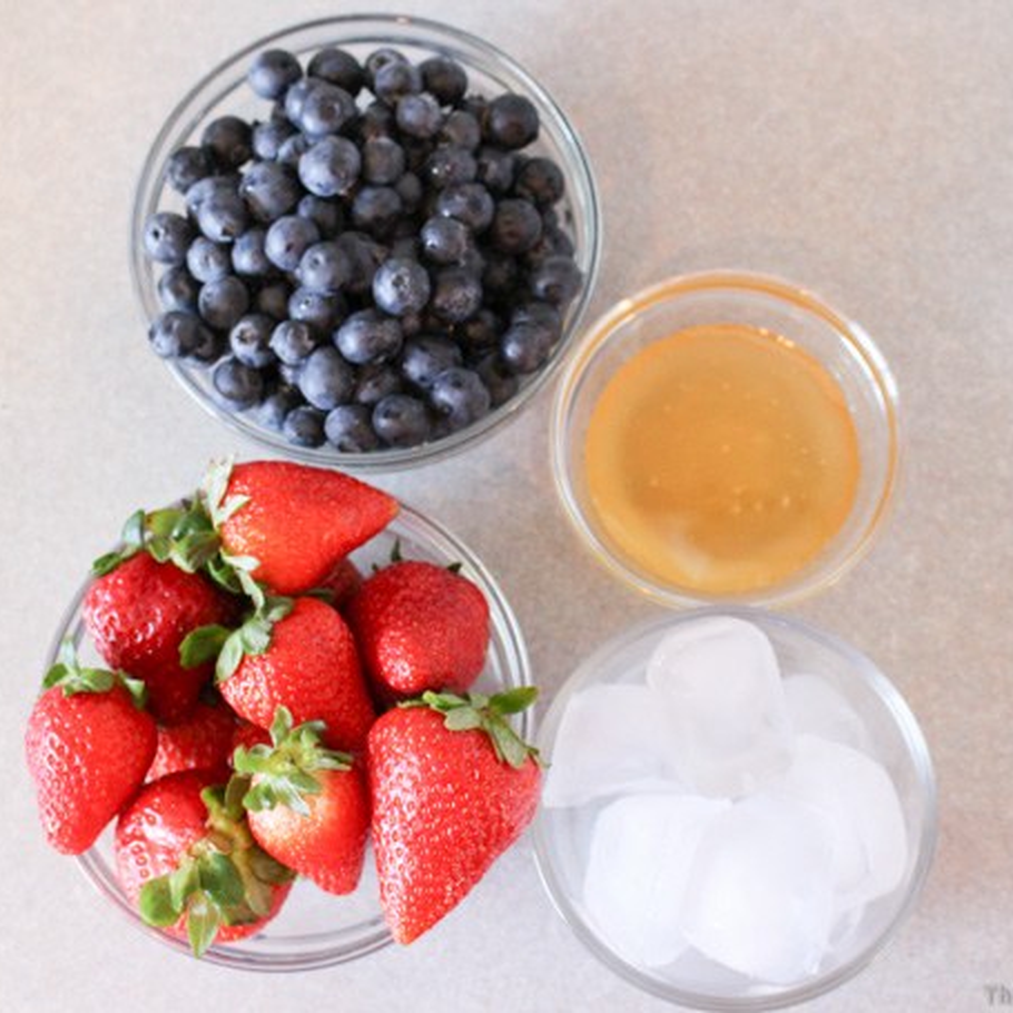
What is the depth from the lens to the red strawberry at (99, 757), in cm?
43.3
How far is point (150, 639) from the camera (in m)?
0.445
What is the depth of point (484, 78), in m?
0.497
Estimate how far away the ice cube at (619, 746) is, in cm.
47.4
